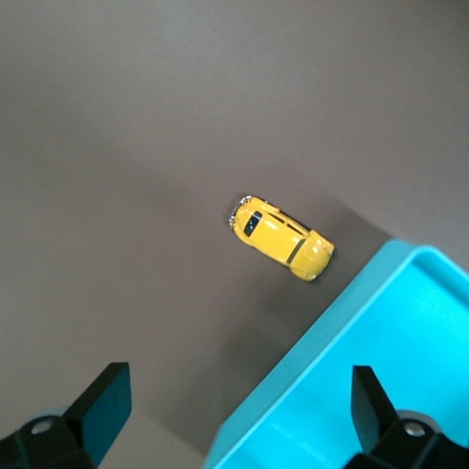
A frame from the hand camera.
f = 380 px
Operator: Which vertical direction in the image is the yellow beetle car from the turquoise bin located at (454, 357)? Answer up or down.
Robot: Up
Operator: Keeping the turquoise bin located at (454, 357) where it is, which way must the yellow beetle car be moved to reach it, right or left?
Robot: Right
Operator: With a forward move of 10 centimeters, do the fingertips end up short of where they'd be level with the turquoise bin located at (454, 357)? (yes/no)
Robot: Yes
